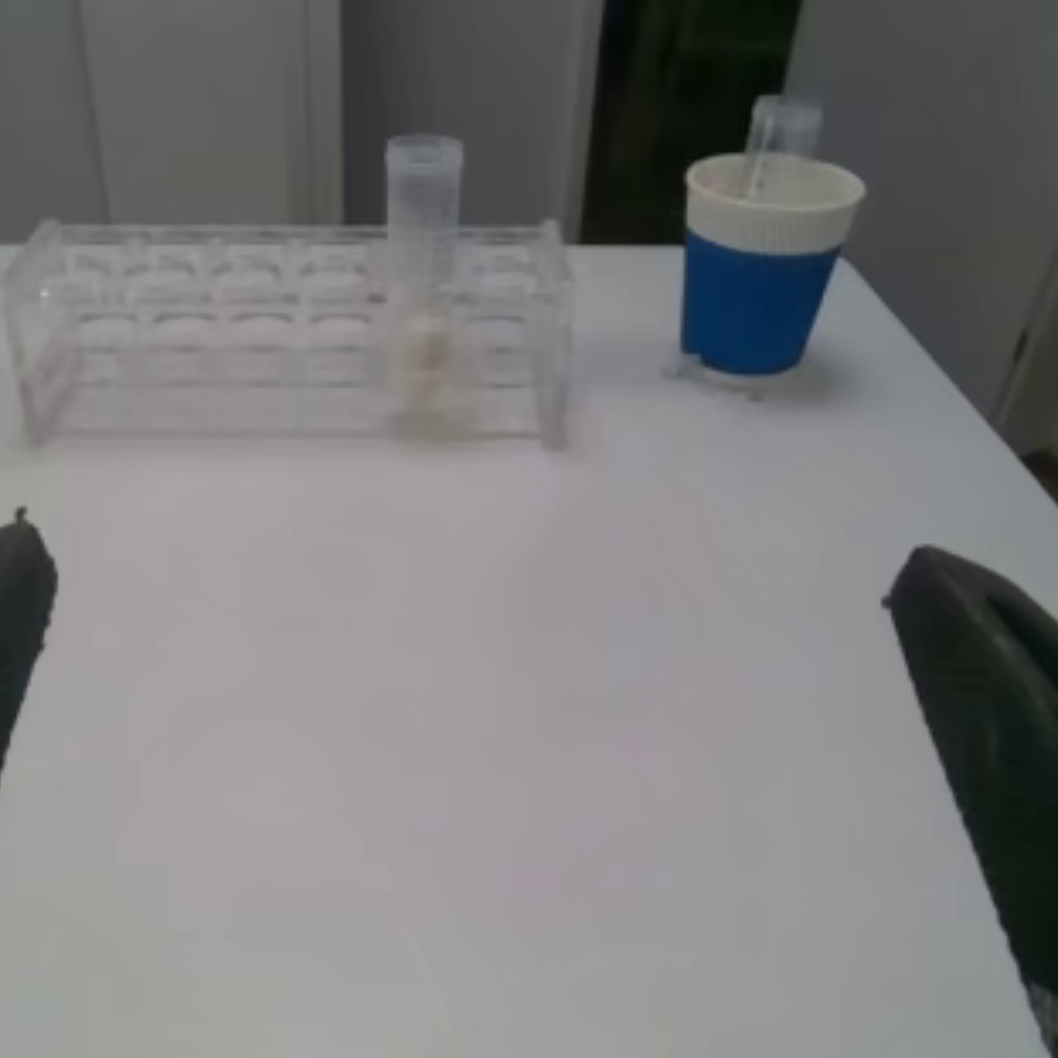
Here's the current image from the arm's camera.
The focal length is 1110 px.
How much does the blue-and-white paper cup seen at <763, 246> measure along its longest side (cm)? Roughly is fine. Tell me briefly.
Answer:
From one end to the other, the blue-and-white paper cup seen at <763, 246> is roughly 10cm.
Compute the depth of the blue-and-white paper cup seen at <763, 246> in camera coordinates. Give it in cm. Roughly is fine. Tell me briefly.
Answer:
The camera sees the blue-and-white paper cup seen at <763, 246> at a depth of 48cm.
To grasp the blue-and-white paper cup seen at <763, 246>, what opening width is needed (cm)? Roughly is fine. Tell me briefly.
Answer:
The blue-and-white paper cup seen at <763, 246> measures 6cm across.
